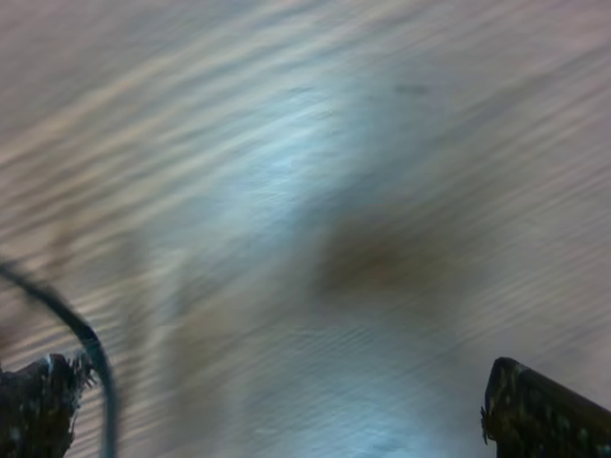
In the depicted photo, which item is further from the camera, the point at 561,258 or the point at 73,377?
the point at 561,258

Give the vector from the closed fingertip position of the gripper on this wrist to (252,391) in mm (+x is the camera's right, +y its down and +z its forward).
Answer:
(-16, 26, 58)

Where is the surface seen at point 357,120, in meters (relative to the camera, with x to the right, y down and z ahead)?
(0.018, -0.038, 0.145)

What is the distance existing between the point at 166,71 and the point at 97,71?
0.089 feet

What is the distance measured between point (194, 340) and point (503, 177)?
0.12 m

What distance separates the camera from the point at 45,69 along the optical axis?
153 mm

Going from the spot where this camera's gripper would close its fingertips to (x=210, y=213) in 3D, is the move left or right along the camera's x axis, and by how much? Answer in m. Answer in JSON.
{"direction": "left", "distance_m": 0.031}

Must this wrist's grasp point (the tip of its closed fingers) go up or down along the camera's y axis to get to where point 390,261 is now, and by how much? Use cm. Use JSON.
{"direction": "up", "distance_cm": 2.3}

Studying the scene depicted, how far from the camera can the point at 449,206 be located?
14.4 centimetres

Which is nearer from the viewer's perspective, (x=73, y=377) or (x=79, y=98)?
(x=73, y=377)

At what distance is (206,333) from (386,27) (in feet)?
0.42

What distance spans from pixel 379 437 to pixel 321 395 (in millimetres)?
26

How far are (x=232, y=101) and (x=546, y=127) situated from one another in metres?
0.11

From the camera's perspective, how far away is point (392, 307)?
5.79 inches

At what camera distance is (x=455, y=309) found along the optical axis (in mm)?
145

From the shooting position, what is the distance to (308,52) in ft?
0.48

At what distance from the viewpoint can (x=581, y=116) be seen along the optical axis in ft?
0.46

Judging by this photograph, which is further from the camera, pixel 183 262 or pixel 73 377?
pixel 183 262

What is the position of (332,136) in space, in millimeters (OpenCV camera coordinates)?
(9, -32, 146)

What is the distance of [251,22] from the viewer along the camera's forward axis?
0.15m

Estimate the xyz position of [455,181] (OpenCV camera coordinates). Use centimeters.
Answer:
(5.1, -1.6, 14.3)

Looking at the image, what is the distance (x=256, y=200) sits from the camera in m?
0.15

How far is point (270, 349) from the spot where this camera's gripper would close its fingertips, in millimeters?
58

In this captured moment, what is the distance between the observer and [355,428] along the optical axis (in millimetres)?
150

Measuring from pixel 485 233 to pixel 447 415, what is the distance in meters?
0.07
